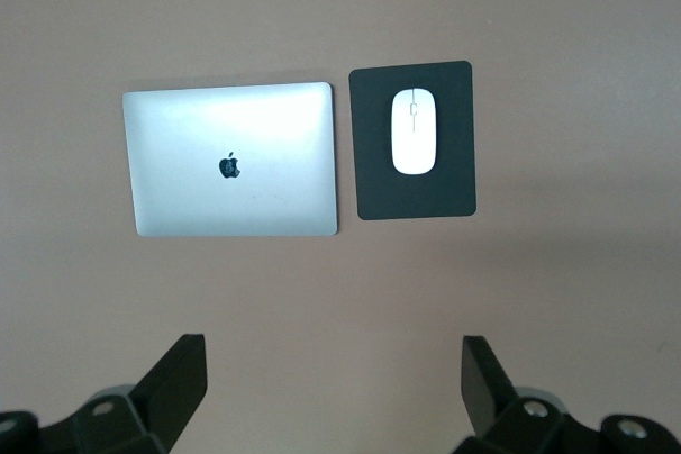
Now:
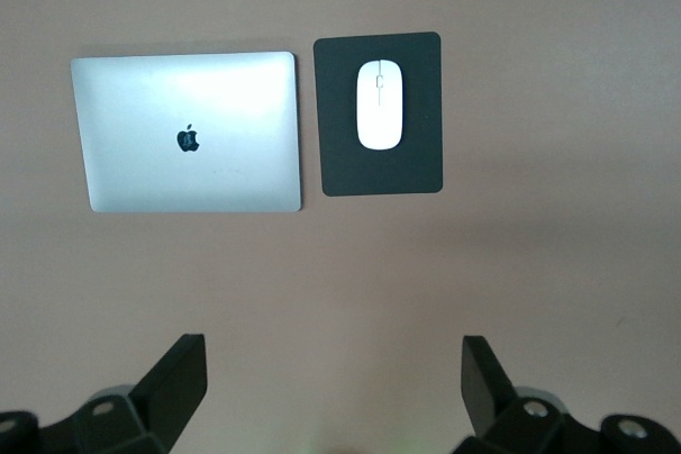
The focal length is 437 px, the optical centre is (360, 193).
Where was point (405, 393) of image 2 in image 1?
[440, 418]
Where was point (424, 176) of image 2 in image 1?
[457, 200]
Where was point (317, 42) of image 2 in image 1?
[353, 72]
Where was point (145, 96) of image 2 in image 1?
[190, 126]
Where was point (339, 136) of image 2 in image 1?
[374, 162]
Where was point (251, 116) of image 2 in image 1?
[289, 143]
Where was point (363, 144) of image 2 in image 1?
[397, 169]
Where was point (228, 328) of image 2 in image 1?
[265, 350]
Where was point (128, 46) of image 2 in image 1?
[175, 80]
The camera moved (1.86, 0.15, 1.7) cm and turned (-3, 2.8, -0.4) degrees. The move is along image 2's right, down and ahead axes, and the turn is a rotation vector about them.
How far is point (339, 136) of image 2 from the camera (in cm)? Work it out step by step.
Same point in image 1: (374, 162)
Lens distortion: small
Corrected for the turn = (374, 162) rotated by (3, -2.8, 0.4) degrees = (353, 139)
Shift in x = 353 - 339 = 14 px
Pixels from centre = 353 - 360 = -7 px
Depth = (focal length · move right - pixels from centre · move ahead) / shift = (437 · 1.86 - (-7) · 1.7) / 14 = (812.82 - (-11.9)) / 14 = 824.72 / 14 = 58.9 cm
